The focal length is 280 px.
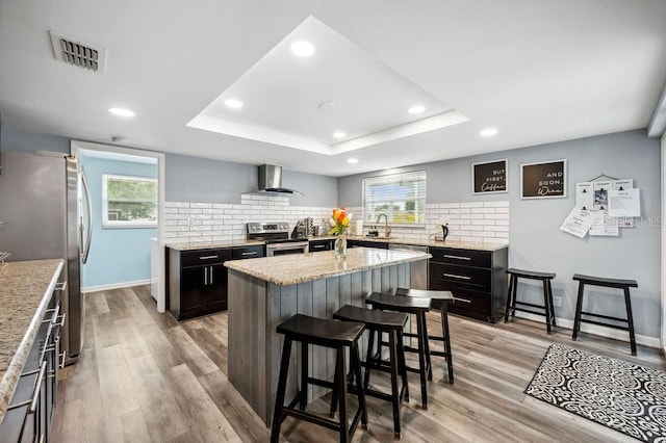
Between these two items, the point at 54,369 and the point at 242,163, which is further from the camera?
the point at 242,163

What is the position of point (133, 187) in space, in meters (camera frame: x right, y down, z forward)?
(-3.64, -0.62, 5.18)

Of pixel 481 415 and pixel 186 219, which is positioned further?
pixel 186 219

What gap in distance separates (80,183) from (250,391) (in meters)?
2.47

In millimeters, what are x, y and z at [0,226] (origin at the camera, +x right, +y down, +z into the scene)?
(-2413, 34, 2055)

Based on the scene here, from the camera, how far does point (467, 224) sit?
4047 mm

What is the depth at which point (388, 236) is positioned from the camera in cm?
497

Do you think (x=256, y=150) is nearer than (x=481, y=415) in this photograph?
No

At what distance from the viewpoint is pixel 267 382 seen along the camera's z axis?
174 centimetres

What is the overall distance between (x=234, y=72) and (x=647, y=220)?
397cm

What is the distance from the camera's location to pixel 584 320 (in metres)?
2.91

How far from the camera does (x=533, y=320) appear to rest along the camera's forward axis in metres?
3.45

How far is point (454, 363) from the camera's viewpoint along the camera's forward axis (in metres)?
2.46

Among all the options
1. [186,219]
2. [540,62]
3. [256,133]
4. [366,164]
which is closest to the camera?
[540,62]

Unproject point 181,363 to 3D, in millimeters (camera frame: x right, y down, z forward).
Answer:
(-1309, 1228, 2447)

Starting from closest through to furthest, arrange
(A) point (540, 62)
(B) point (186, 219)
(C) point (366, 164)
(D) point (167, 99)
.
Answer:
1. (A) point (540, 62)
2. (D) point (167, 99)
3. (B) point (186, 219)
4. (C) point (366, 164)

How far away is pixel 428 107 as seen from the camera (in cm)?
266

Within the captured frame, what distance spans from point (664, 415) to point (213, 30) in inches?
135

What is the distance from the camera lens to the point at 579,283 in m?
3.05

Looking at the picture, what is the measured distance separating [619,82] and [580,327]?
257 cm

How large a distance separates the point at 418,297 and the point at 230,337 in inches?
57.1

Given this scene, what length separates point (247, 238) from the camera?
15.1ft

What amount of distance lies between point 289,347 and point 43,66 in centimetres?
214
